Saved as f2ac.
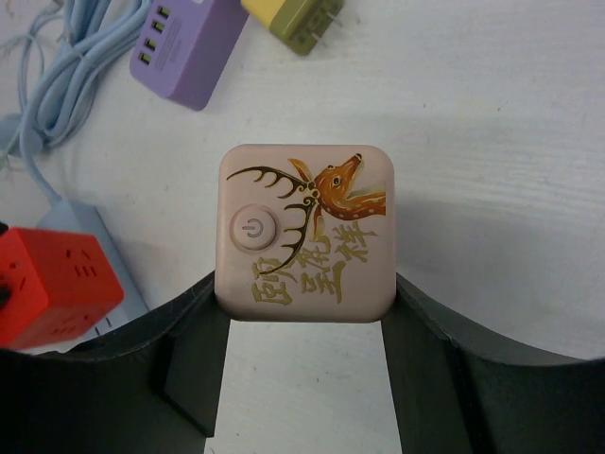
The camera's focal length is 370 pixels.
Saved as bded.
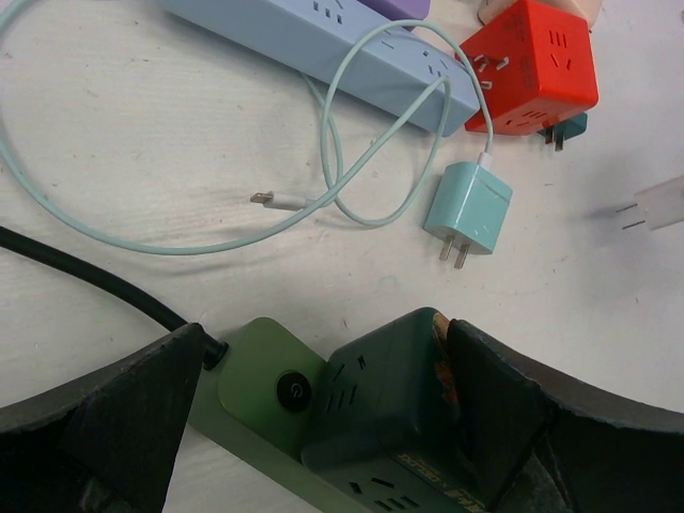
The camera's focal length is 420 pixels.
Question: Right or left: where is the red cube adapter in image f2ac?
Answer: left

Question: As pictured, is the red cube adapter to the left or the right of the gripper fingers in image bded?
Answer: right

